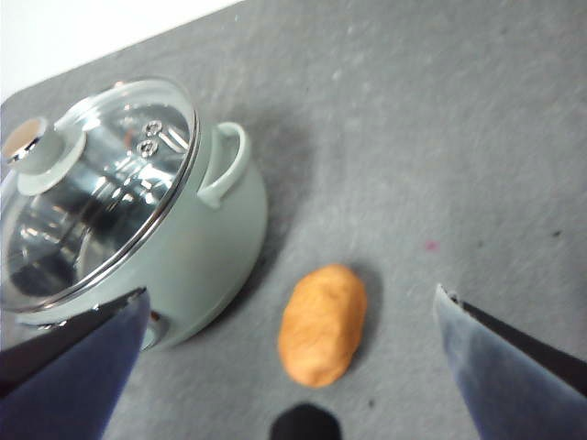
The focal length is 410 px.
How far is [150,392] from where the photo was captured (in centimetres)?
38.9

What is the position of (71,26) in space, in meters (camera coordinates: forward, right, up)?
(0.806, -0.445, 0.375)

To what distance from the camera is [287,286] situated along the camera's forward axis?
0.386 metres

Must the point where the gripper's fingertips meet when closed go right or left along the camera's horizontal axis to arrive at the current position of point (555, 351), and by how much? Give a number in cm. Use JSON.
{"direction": "right", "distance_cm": 5.9}

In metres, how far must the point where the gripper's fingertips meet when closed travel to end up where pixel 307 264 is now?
0.255

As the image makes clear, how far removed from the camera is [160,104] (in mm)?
399

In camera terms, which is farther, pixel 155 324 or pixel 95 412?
pixel 155 324

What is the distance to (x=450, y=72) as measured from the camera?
43.4cm

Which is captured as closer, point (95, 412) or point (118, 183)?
point (95, 412)

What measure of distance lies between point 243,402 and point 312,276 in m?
0.126

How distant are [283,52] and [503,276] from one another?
0.426 metres

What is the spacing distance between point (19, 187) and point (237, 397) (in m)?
0.252

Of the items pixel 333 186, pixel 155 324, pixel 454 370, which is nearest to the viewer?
pixel 454 370

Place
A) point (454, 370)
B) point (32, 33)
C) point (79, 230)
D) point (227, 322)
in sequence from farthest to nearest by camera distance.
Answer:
point (32, 33), point (79, 230), point (227, 322), point (454, 370)

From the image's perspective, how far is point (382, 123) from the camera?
0.439 metres

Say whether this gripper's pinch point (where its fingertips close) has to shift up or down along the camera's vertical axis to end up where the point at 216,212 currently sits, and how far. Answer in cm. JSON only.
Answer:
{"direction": "up", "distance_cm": 3.1}

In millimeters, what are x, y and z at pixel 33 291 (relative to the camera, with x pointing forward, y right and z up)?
(357, -230, -63)

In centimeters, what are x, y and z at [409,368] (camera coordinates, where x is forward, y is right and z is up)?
(30.6, 8.0, -11.0)

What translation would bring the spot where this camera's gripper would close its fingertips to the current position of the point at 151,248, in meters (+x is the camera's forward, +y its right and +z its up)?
(0.162, -0.106, 0.004)

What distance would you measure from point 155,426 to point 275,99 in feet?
1.283

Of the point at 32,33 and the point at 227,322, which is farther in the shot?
the point at 32,33

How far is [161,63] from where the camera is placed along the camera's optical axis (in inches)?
28.55

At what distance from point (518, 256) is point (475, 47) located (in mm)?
244

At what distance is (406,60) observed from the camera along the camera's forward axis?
47.1cm

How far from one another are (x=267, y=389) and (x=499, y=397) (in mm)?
274

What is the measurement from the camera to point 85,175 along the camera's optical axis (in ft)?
1.442

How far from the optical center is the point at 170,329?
345 mm
